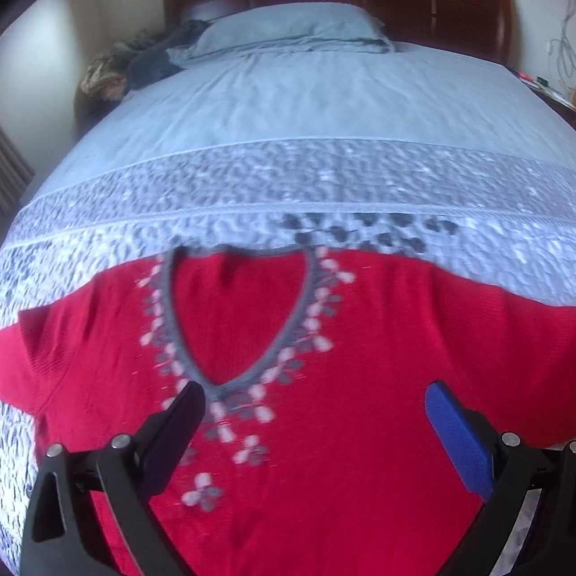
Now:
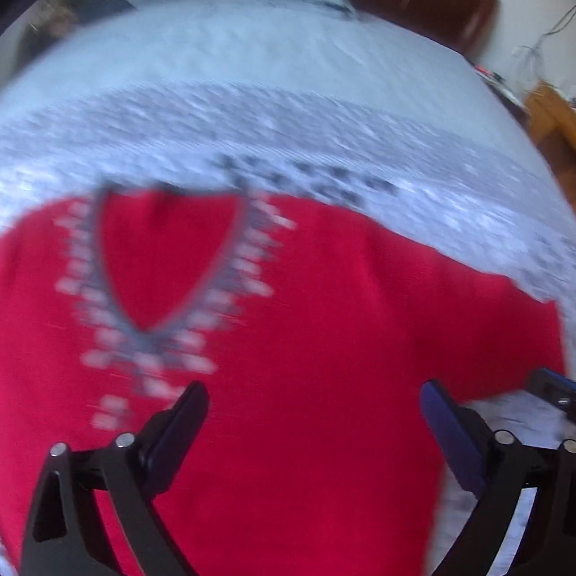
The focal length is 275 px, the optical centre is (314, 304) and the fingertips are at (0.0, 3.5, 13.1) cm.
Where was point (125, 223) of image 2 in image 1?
[196, 283]
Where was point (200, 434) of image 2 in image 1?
[257, 475]
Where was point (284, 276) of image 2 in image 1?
[347, 330]
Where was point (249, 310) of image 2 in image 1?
[312, 364]
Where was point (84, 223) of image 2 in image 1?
[158, 283]
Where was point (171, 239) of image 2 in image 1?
[240, 299]
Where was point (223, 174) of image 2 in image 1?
[288, 233]
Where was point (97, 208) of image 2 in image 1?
[169, 269]
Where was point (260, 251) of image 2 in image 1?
[325, 307]
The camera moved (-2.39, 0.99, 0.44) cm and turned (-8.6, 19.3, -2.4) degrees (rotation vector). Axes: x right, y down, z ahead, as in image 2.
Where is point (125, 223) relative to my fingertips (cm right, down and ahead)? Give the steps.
Same point in image 1: (196, 283)
Lens distortion: too large to triangulate
Estimated depth ≈ 18.8 cm
Right of the camera ≈ -16.3 cm
Down from the camera ≈ -7.0 cm
From the fingertips = (right, down, depth) − fingertips = (-16.3, -7.0, 18.8) − (0.0, 3.5, 13.1) = (-16.3, -10.5, 5.7) cm
Is that point where the fingertips would close? no
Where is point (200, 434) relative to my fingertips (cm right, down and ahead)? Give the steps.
Same point in image 1: (257, 475)
Lens distortion: too large to triangulate
Estimated depth ≈ 15.3 cm
Right of the camera ≈ -7.4 cm
Down from the camera ≈ 8.4 cm
From the fingertips = (right, down, depth) − fingertips = (-7.4, 8.4, 15.3) − (0.0, 3.5, 13.1) = (-7.4, 4.9, 2.2) cm
Is that point where the fingertips would close? no
